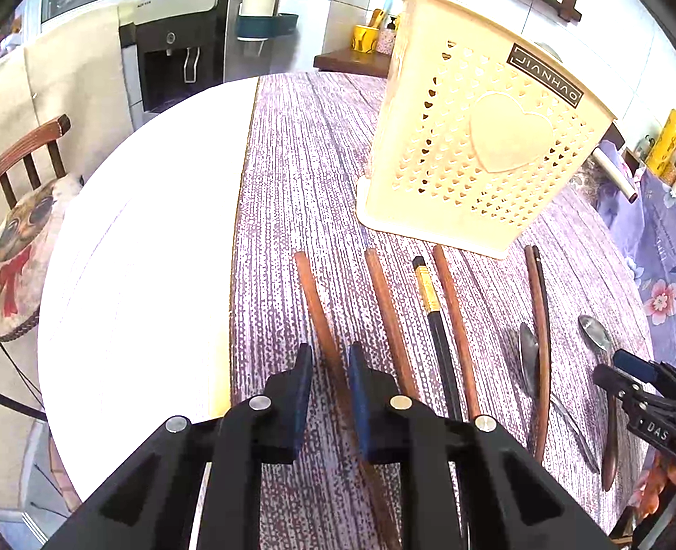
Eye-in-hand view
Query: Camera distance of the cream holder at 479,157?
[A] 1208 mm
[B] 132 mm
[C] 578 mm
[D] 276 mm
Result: [B]
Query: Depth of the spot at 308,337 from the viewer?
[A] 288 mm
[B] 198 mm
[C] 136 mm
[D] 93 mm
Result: [C]
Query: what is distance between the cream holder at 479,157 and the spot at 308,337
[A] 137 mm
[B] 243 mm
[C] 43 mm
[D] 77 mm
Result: [A]
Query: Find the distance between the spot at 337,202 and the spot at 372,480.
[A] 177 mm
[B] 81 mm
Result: [A]
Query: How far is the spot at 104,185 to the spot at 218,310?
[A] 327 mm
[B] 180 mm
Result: [B]
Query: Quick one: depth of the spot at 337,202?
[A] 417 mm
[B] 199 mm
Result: [B]
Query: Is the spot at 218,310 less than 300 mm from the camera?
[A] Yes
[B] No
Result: [A]
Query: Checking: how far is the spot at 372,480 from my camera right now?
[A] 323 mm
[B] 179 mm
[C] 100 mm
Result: [C]
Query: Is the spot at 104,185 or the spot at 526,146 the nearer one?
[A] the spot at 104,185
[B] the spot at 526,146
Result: [B]
